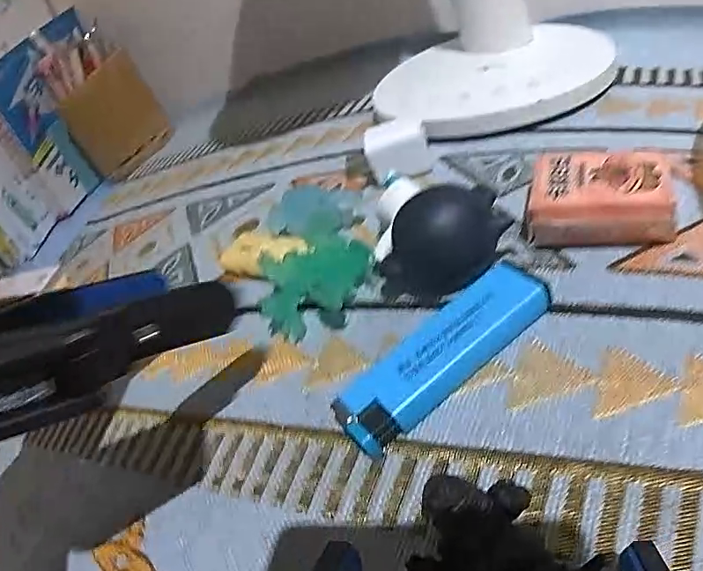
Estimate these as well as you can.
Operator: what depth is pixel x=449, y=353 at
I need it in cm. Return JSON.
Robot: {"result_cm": 16.7}
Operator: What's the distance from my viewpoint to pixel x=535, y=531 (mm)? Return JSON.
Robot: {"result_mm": 125}
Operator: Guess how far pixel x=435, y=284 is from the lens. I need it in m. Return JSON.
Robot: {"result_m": 0.197}
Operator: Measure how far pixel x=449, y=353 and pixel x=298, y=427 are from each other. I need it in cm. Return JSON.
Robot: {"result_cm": 6.1}
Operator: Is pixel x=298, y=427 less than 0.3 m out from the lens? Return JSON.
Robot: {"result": true}
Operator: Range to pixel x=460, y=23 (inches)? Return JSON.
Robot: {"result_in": 13.3}
